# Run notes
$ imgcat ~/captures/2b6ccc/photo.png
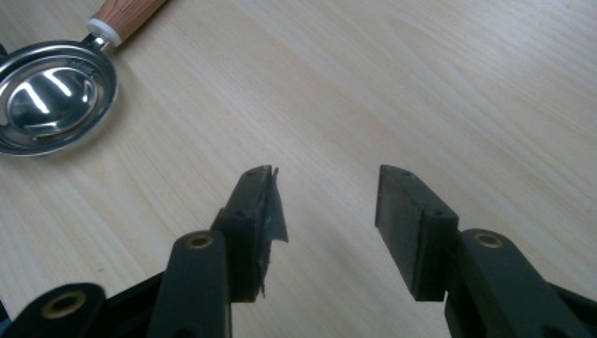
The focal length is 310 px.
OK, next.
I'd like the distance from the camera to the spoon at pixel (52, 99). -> 0.170 m
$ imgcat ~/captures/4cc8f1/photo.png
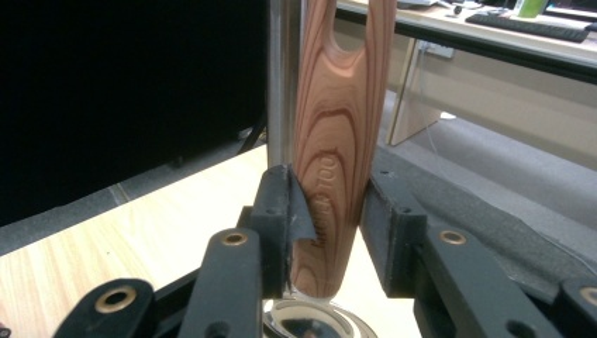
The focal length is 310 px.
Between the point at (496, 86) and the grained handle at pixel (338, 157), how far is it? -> 1.646 m
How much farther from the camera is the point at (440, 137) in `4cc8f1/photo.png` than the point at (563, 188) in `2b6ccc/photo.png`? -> 1.918 m
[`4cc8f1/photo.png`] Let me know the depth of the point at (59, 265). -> 0.444 m
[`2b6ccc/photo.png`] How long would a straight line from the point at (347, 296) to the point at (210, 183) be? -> 0.087 m
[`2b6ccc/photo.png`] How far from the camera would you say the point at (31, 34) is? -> 0.200 m
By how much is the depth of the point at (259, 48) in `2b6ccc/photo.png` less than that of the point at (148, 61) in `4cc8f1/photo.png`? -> 0.712 m
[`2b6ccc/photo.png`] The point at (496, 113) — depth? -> 0.174 m
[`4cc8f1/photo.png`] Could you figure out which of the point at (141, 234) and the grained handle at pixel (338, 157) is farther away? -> The point at (141, 234)
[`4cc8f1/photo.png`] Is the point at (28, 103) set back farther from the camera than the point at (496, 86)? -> Nope
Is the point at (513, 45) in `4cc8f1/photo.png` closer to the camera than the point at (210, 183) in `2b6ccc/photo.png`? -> Nope
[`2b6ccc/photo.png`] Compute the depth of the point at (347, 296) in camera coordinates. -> 0.139 m
